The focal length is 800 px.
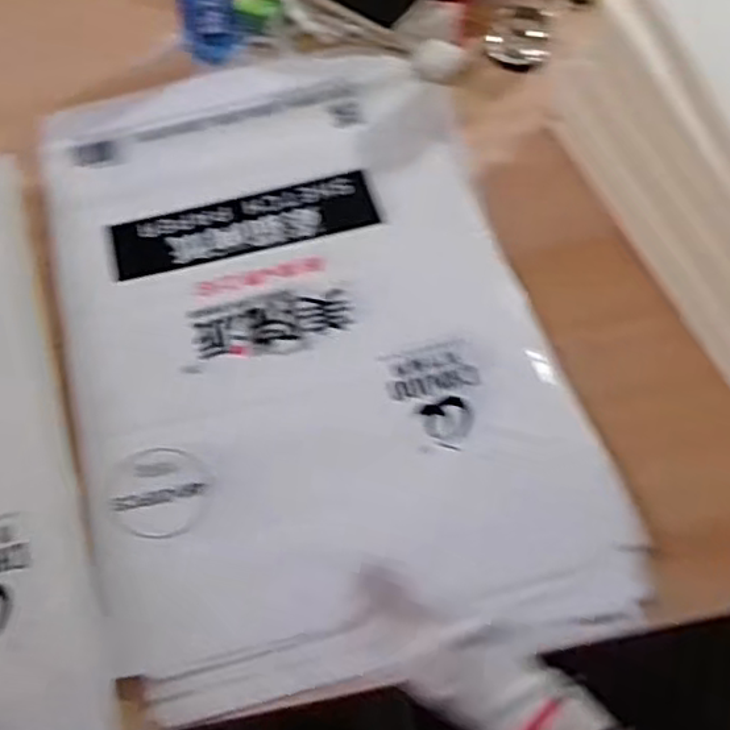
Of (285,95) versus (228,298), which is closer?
(228,298)

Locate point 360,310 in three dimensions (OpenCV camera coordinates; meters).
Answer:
(-0.007, -0.053, 0.765)

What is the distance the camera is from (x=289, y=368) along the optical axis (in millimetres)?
739

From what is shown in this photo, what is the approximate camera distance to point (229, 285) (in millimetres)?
766

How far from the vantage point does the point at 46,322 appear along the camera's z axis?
70.9 cm

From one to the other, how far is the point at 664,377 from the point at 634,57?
0.927 feet

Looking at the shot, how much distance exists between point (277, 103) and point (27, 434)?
0.458 meters

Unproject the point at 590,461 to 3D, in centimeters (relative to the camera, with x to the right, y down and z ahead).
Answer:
(17.9, 7.6, 71.5)

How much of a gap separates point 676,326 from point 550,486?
18.1 centimetres

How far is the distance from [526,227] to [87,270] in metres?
0.432

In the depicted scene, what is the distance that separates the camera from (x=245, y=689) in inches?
24.01

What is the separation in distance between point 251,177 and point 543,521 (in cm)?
43.2

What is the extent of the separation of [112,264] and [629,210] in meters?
0.492

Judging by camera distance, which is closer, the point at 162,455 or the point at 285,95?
the point at 162,455

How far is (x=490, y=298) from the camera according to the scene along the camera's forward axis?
772mm

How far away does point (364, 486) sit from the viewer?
2.274 feet

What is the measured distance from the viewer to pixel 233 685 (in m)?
0.611

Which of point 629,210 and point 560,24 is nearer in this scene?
point 629,210

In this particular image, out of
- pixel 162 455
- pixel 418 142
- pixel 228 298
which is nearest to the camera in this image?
pixel 162 455

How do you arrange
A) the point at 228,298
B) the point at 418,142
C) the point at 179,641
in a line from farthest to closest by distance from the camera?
the point at 418,142
the point at 228,298
the point at 179,641

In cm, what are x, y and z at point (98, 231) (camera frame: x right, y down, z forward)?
(-26.9, -13.5, 76.8)

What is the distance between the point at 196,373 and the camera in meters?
0.722

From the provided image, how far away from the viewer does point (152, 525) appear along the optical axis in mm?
647
